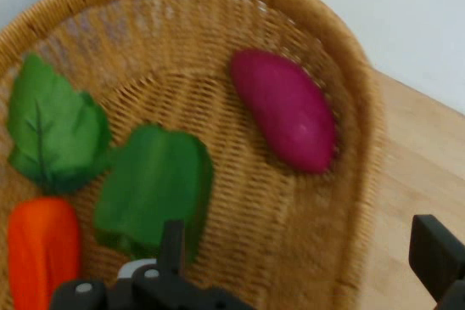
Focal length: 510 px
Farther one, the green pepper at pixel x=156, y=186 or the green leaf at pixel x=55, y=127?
green leaf
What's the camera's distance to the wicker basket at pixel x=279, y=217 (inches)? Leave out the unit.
13.5
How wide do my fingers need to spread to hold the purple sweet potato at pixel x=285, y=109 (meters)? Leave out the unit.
0.047
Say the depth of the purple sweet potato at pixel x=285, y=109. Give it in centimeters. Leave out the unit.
31.9
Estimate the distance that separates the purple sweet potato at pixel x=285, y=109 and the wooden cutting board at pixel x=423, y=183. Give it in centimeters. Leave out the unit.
11.1
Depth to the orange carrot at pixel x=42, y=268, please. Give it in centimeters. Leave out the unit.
30.4
